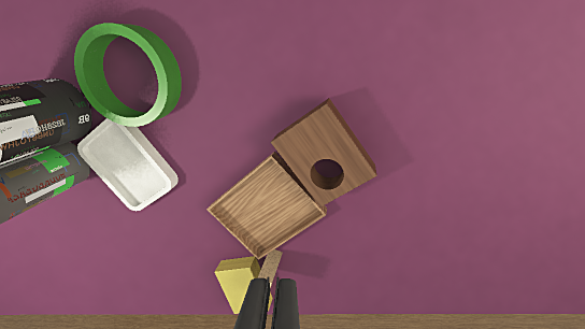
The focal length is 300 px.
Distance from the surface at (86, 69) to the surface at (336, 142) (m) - 0.247 m
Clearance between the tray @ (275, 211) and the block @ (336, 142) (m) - 0.008 m
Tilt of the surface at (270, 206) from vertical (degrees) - 90°
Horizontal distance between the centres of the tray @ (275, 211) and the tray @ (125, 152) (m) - 0.163 m
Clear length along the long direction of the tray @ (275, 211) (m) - 0.100 m
